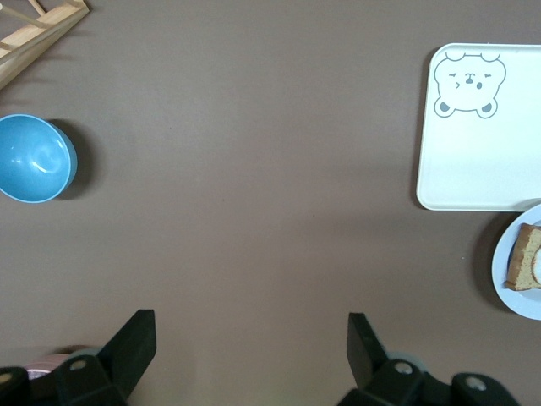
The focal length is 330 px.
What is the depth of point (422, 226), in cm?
56.7
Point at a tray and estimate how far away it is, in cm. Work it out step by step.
Position in the image: (479, 162)
Edges: (478, 209), (482, 44)
Apparent size = √((482 - 478)² + (209 - 44)²) = 165 px
Physical size ≈ 26.7 cm
Distance from the camera = focal length × physical size / apparent size = 330 × 26.7 / 165 = 53.4 cm
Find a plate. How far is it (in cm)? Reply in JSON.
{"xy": [525, 302], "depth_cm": 56.6}
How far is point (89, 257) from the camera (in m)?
0.57
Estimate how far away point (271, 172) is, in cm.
54.7
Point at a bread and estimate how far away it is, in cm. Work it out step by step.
Position in the image: (525, 266)
Edges: (523, 223), (523, 290)
Apparent size = 290 - 223 = 67 px
Physical size ≈ 11.4 cm
Distance from the camera = focal length × physical size / apparent size = 330 × 11.4 / 67 = 56.1 cm
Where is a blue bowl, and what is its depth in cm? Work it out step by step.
Position in the image: (38, 158)
Edges: (38, 117), (38, 202)
Apparent size = 202 - 117 = 85 px
Physical size ≈ 13.0 cm
Distance from the camera = focal length × physical size / apparent size = 330 × 13.0 / 85 = 50.5 cm
